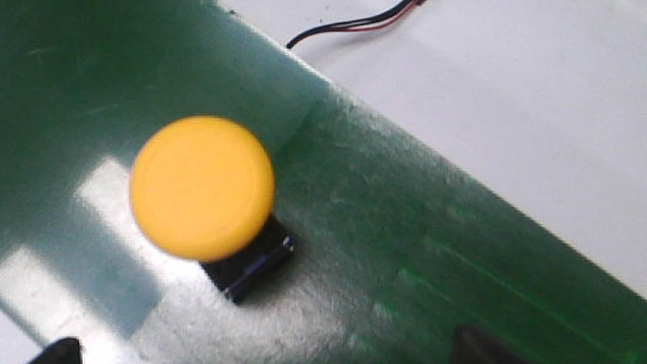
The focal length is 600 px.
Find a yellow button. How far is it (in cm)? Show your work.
Location: (201, 183)
Edges: (188, 257), (216, 117)
Size in pixels = sqrt((216 - 188)^2 + (257 - 117)^2) = 143 px
Real size: about 3.7 cm
Distance = focal length * real size / size in pixels = 600 * 3.7 / 143 = 15.5 cm
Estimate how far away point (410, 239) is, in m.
0.217
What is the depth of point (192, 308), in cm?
21.8
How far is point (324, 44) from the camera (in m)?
0.317
